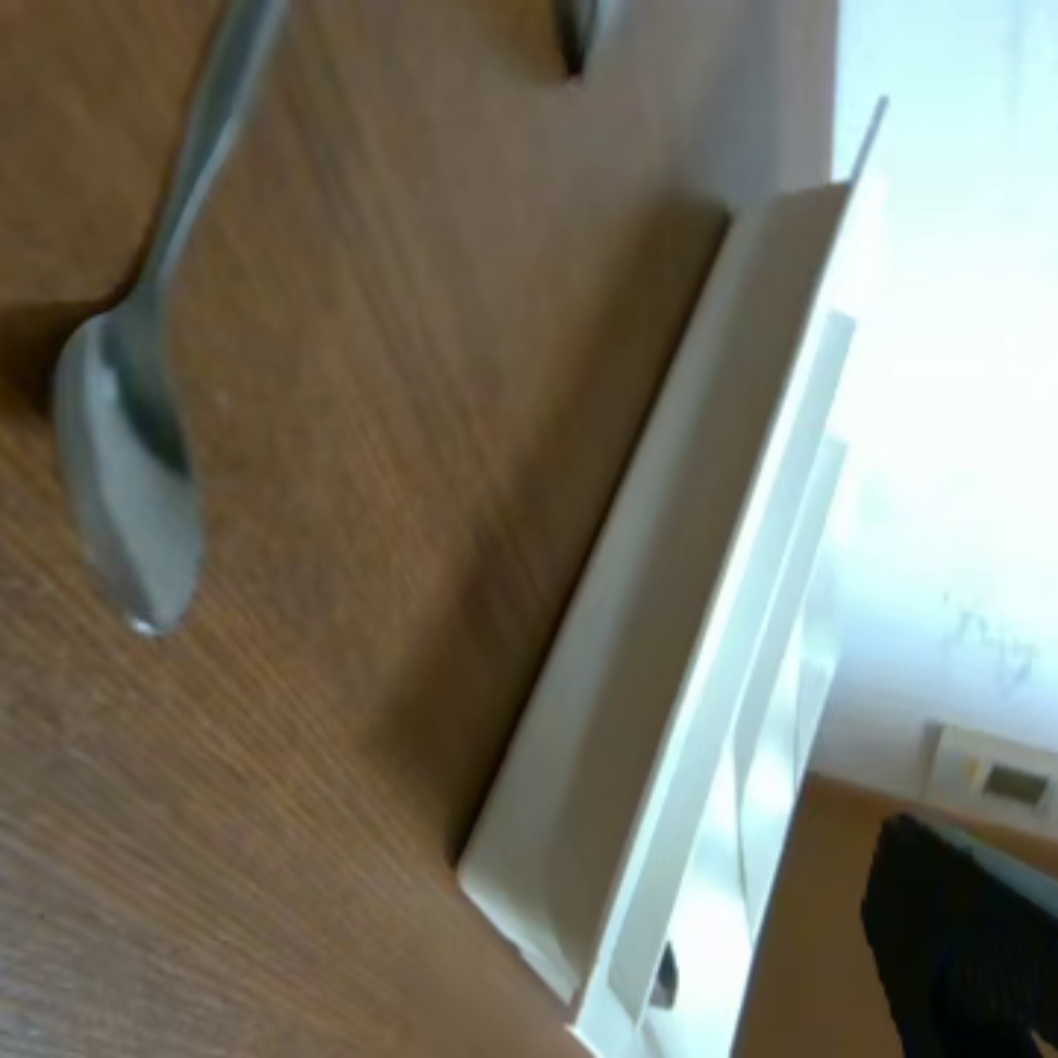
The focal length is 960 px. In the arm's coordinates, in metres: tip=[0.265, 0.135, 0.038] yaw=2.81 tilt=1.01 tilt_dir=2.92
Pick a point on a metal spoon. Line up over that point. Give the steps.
Metal spoon: pixel (116, 412)
Where the gripper would land: (39, 700)
Gap right in the image: about 0.010 m
Gap up in the image: about 0.038 m
Image right, in the arm's axes = (cos(yaw), sin(yaw)) = (cos(2.81), sin(2.81)) = (-0.946, 0.326)
Image up, in the arm's axes = (-sin(yaw), cos(yaw)) = (-0.326, -0.946)
Move = gap right * image right + gap up * image up = 0.010 * (-0.946, 0.326) + 0.038 * (-0.326, -0.946) = (-0.022, -0.033) m
Target = tip + move = (0.265, 0.135) + (-0.022, -0.033) = (0.243, 0.102) m
Length of the move = sqrt((-0.022)^2 + (-0.033)^2) = 0.040 m
Lined up to begin with (within 0.02 m)? 0.040 >= 0.02, so no
